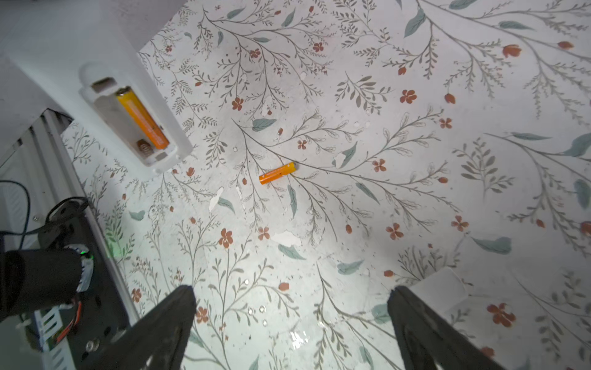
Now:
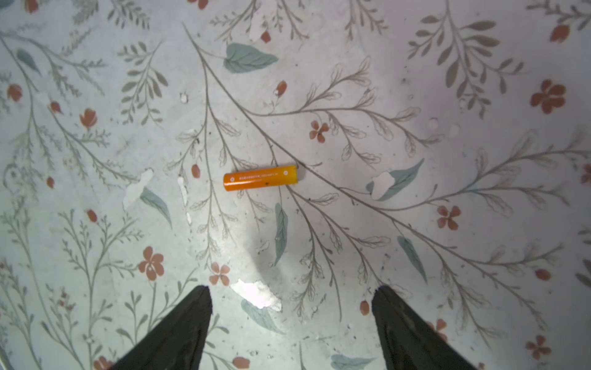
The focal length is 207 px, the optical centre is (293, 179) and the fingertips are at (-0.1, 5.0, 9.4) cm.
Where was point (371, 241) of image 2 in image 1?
[342, 190]
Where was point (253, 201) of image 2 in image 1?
[275, 187]
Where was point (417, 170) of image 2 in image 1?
[355, 147]
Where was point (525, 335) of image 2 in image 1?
[449, 218]
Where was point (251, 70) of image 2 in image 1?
[265, 128]
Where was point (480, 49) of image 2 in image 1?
[368, 87]
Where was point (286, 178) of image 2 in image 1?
[289, 168]
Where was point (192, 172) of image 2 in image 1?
[242, 182]
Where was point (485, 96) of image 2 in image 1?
[378, 105]
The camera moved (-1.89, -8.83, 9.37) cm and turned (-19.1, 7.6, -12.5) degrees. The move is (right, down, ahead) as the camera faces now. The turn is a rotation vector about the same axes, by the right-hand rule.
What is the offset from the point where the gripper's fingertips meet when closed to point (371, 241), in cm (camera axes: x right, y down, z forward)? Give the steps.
Same point in image 1: (342, 190)
Lens distortion: small
With the camera's turn undone = (342, 190) rotated by (19.1, -7.6, 12.5) degrees = (319, 128)
Disparity in y = 128 - 241 = -113 px
Pixels from centre = 128 - 179 = -51 px
Depth = (focal length × move down - pixels from centre × move ahead) / disparity = (207 × (-8.83) - (-51) × 9.37) / (-113) = (-1827.81 - (-477.87)) / (-113) = -1349.94 / (-113) = 11.9 cm
Right of the camera ≈ 4.5 cm
Down from the camera ≈ 3.3 cm
From the fingertips = (right, down, depth) - fingertips = (4.5, 3.3, 11.9) - (-0.1, 5.0, 9.4) = (4.6, -1.7, 2.5) cm
Between the fingers? no
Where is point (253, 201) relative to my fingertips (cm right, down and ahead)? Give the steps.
Same point in image 1: (275, 187)
Lens distortion: small
With the camera's turn undone = (275, 187) rotated by (19.1, -7.6, 12.5) degrees = (252, 108)
Disparity in y = 108 - 201 = -93 px
Pixels from centre = 108 - 179 = -71 px
Depth = (focal length × move down - pixels from centre × move ahead) / disparity = (207 × (-8.83) - (-71) × 9.37) / (-93) = (-1827.81 - (-665.27)) / (-93) = -1162.54 / (-93) = 12.5 cm
Right of the camera = (x - centre x) × depth / focal length = (253 - 293) × 12.5 / 207 = -2.4 cm
Down from the camera = (y - centre y) × depth / focal length = (201 - 179) × 12.5 / 207 = 1.3 cm
From the fingertips = (right, down, depth) - fingertips = (-2.4, 1.3, 12.5) - (-0.1, 5.0, 9.4) = (-2.3, -3.7, 3.1) cm
Between the fingers? no
